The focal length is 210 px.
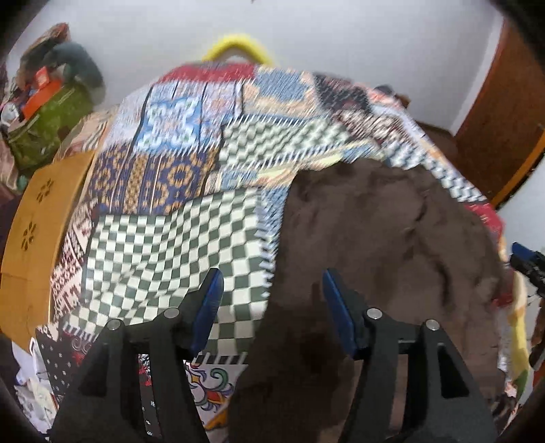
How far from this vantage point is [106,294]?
184 mm

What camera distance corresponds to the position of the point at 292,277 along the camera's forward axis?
15.1 centimetres

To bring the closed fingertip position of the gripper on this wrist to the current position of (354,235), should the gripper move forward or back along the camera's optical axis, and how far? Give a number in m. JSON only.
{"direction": "forward", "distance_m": 0.033}

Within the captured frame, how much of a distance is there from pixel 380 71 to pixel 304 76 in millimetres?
1119

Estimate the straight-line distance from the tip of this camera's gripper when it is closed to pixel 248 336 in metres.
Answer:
0.06

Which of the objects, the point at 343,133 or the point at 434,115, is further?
the point at 434,115

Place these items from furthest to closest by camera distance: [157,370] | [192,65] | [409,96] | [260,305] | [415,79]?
[409,96] → [415,79] → [192,65] → [260,305] → [157,370]

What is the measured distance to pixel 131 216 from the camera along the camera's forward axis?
25.3 cm

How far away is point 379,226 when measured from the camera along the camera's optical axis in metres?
0.17

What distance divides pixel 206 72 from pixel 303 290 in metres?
0.50

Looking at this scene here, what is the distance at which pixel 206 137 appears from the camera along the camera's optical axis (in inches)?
12.85

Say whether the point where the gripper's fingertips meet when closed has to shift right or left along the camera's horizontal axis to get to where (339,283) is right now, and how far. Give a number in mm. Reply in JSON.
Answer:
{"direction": "right", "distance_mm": 34}

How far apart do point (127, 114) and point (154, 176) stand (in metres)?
0.20

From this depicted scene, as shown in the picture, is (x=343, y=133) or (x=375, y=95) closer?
(x=343, y=133)

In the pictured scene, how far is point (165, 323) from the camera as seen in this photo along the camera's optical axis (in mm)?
68

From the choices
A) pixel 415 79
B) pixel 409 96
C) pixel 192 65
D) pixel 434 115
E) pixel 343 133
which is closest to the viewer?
pixel 343 133

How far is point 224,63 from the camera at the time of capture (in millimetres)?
421

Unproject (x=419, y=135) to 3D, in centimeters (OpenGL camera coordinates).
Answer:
(37.3, 21.6, -40.5)

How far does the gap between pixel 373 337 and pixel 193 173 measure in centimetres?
31.4

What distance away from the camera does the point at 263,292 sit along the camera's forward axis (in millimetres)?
167

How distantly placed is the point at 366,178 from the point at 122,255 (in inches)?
12.39

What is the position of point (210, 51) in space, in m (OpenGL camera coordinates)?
(-0.339, 0.917, -0.829)

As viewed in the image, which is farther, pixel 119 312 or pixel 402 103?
pixel 402 103

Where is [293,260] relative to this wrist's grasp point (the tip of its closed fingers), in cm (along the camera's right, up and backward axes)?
(1.6, 0.4, -2.8)

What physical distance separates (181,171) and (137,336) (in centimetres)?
29.3

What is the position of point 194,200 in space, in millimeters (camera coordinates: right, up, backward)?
(-102, 26, -259)

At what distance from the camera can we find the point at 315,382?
0.11 meters
